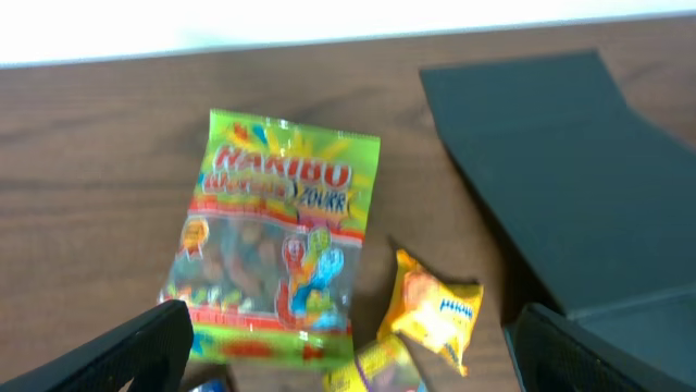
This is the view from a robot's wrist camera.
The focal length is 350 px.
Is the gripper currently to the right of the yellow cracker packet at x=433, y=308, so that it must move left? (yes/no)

No

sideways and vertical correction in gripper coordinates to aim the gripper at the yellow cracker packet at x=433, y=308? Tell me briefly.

It's 5.5 cm to the right and 9.6 cm down.

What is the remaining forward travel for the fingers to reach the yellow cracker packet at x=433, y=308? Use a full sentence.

Counting only the direction the gripper points, the yellow cracker packet at x=433, y=308 is ahead of the jaw tips by 10.5 cm.

